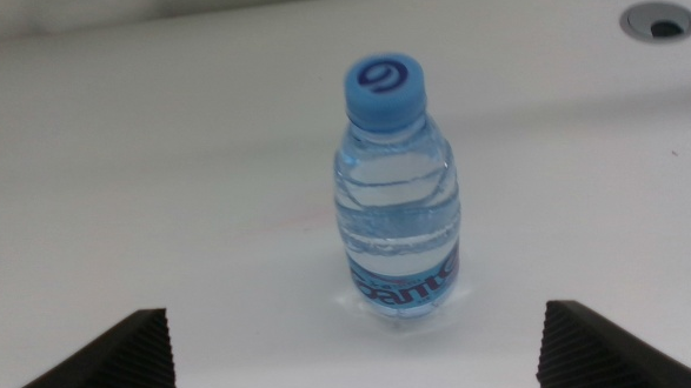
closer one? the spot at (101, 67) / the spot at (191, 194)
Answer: The spot at (191, 194).
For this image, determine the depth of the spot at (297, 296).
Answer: 0.336 metres.
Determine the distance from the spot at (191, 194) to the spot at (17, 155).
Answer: 0.182 metres.
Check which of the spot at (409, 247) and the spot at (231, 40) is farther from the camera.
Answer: The spot at (231, 40).
